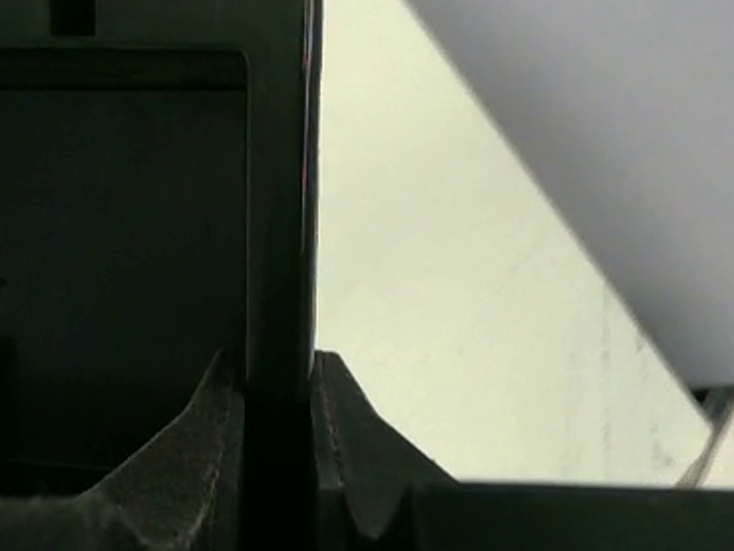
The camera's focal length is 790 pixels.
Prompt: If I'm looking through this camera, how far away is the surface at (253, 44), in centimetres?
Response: 11cm

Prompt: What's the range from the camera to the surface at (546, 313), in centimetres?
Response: 45cm

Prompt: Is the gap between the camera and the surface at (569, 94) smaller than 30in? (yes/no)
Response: yes

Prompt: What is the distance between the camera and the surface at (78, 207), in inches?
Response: 7in

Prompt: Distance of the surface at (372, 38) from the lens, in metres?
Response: 0.42m

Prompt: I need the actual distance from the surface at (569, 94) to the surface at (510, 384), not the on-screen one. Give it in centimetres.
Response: 18cm

